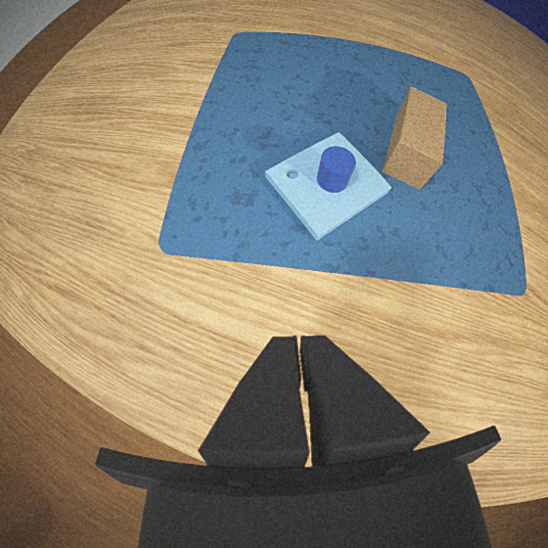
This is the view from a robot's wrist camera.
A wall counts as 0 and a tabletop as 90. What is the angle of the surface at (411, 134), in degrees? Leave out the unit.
90
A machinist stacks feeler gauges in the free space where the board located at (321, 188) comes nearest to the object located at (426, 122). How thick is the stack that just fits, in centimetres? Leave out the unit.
0.9
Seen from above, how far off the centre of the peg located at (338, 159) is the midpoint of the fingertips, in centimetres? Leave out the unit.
11.2
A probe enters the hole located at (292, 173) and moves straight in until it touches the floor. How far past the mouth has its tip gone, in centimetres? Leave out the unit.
0.6
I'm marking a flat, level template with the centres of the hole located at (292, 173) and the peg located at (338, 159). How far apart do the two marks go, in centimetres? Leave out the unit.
2.8
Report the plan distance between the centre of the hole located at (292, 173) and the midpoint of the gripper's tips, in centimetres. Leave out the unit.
11.2
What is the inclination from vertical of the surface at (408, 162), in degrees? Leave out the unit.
0
